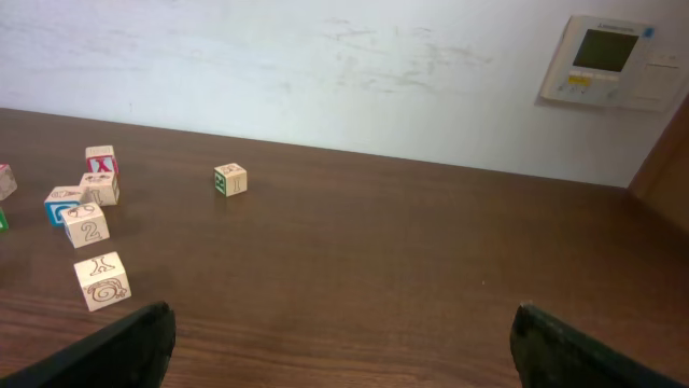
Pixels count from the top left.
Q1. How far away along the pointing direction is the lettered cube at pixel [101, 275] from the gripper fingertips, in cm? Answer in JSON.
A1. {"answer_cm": 14.8}

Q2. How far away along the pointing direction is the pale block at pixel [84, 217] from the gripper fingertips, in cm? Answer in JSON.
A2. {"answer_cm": 21.7}

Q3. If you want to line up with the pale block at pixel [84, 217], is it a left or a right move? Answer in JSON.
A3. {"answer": "left"}

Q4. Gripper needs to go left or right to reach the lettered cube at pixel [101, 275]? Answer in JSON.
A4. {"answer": "left"}

